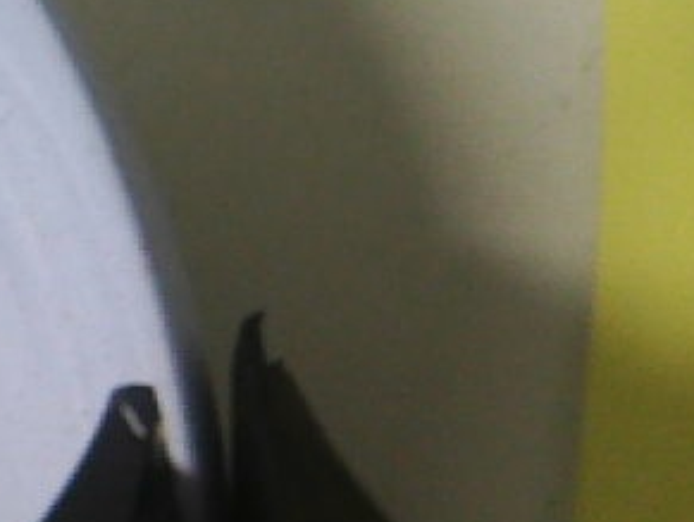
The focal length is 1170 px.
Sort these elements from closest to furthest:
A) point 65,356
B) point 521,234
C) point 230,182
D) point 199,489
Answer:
point 199,489 → point 65,356 → point 521,234 → point 230,182

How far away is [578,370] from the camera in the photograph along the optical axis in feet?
0.509

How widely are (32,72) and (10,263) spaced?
0.026m

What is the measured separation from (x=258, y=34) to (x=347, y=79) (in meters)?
0.020

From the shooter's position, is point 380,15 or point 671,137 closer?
point 671,137

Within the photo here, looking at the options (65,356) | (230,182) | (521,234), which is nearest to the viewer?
(65,356)

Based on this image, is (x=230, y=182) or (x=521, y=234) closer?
(x=521, y=234)

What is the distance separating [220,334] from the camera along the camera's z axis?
18.1 centimetres

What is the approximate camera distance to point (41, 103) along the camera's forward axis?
13.8cm

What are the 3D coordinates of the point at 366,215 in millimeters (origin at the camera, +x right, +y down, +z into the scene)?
(3, -7, 174)

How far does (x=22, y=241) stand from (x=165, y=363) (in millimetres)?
49

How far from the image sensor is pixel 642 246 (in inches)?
6.02

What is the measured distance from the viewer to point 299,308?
0.576ft

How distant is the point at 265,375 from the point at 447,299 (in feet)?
0.181

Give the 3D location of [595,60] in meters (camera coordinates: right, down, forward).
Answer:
(0.033, -0.027, 0.165)

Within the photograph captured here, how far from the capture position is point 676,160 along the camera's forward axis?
0.503 feet

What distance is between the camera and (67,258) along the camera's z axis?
140mm

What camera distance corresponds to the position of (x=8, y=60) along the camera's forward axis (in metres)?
0.141

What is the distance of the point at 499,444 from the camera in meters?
0.157

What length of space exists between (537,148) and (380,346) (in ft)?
0.114

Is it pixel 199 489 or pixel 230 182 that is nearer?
pixel 199 489

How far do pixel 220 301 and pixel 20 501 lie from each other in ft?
0.158

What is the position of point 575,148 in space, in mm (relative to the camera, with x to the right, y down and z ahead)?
(30, -15, 163)
